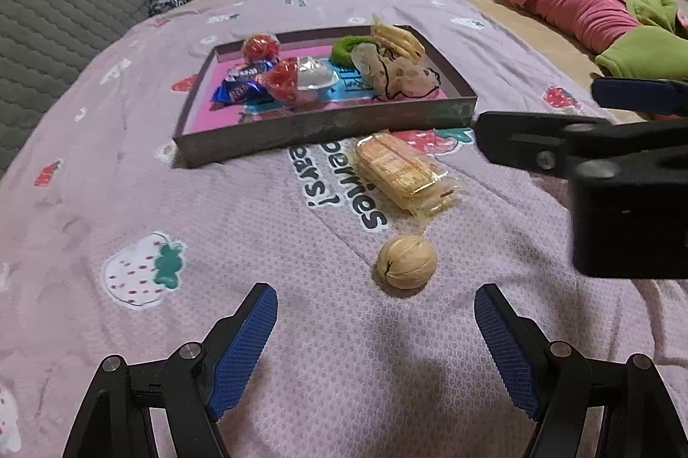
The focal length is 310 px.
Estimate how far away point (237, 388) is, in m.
0.07
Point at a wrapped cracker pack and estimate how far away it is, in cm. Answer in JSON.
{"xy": [405, 177], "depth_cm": 20.9}
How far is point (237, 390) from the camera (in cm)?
7.4
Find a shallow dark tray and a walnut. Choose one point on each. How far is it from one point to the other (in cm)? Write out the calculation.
Shallow dark tray: at (329, 124), depth ≈ 27.2 cm
Walnut: at (406, 261), depth ≈ 16.7 cm
Difference across the image ≈ 12.2 cm
Depth difference = 27.2 - 16.7 = 10.5 cm
Straight-line distance = sqrt(difference across the image^2 + depth difference^2) = sqrt(12.2^2 + 10.5^2) = 16.1 cm
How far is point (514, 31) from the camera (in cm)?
57.5
